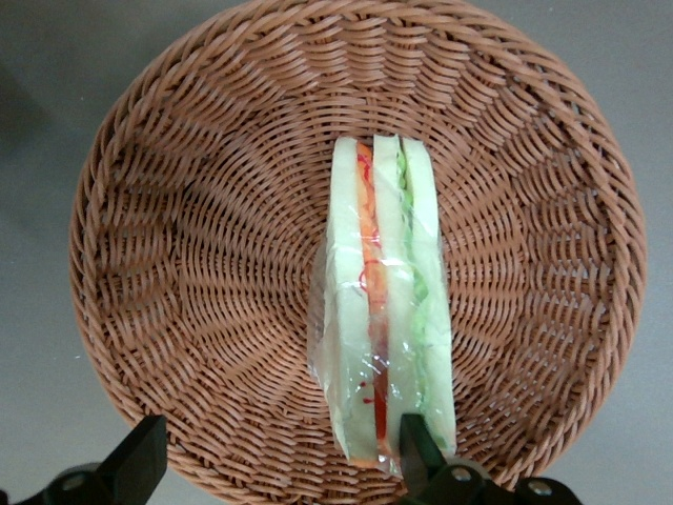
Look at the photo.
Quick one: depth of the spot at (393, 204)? 7.3 in
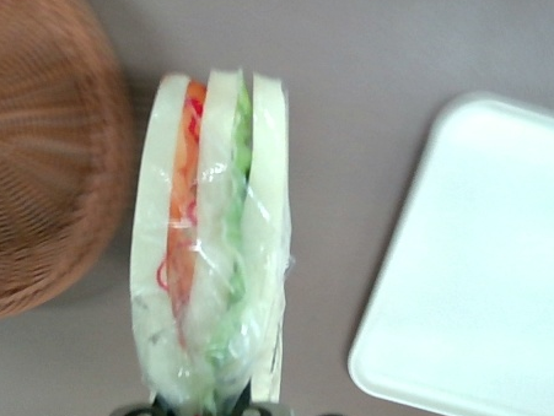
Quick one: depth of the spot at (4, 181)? 14.9 in
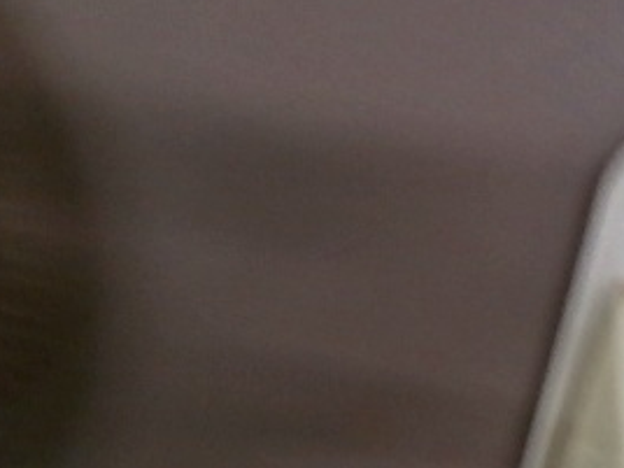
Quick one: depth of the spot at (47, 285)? 14.0 in
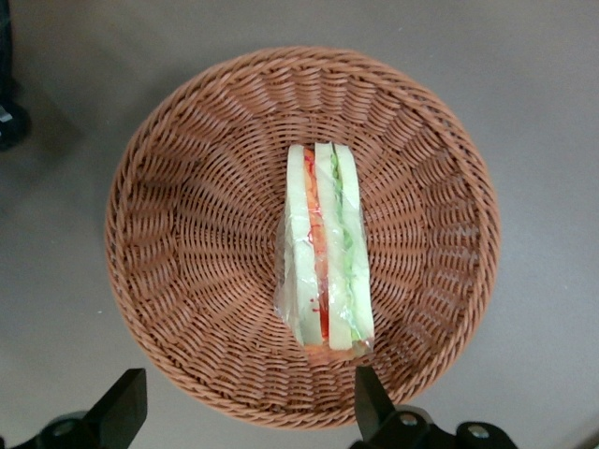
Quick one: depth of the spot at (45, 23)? 11.6 in
